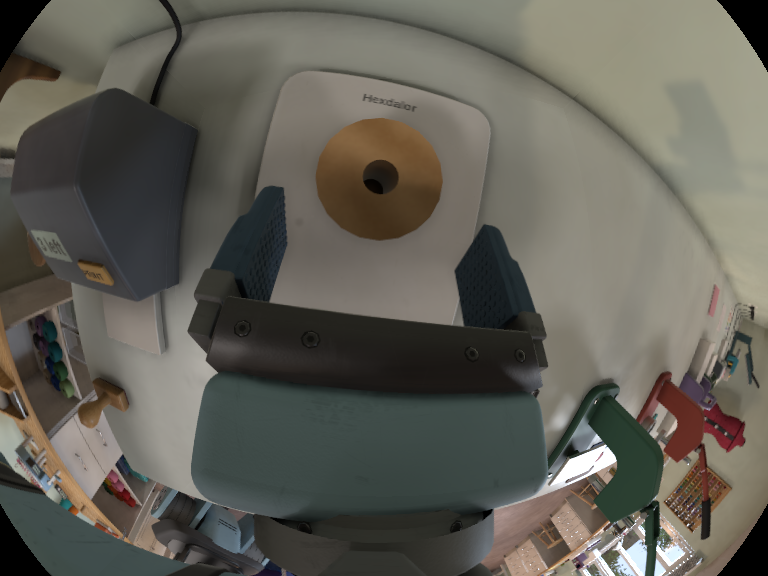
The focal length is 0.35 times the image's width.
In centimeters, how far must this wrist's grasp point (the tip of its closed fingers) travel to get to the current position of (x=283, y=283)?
9.7

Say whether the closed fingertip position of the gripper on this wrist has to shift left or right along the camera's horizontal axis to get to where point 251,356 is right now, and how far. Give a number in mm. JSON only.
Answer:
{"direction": "left", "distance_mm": 30}

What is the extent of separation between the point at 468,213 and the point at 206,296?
183mm

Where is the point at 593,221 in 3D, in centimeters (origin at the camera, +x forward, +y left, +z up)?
(23.1, -23.9, 7.6)

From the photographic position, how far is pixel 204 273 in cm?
7.1

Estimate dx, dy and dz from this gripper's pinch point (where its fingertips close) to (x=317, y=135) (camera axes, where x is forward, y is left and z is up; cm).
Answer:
(3.6, 4.6, 8.2)

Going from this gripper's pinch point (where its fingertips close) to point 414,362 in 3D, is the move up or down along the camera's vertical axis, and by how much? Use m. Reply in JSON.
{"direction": "down", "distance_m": 0.046}

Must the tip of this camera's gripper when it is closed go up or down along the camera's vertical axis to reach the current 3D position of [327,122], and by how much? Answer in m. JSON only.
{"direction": "up", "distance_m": 0.092}

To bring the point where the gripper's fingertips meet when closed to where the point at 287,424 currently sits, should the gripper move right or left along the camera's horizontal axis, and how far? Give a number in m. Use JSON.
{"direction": "left", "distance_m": 0.019}

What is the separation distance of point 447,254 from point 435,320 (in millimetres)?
54

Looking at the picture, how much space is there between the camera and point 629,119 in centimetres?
17.0

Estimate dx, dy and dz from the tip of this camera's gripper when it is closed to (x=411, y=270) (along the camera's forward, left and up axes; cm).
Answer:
(7.0, -2.2, -1.4)

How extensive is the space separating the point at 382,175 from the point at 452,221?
0.222 ft

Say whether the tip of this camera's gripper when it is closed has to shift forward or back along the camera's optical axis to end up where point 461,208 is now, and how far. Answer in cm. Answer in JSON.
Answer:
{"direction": "forward", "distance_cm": 6.3}

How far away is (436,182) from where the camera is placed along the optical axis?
126mm

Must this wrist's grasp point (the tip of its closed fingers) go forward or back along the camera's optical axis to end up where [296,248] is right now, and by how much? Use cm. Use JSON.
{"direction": "forward", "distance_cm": 5.4}

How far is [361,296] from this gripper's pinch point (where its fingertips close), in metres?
0.079

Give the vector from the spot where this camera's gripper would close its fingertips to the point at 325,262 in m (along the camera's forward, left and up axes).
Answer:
(0.060, 0.041, -0.009)

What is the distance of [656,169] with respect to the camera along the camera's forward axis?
22.6cm

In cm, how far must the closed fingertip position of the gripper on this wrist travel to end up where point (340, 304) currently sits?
8.5
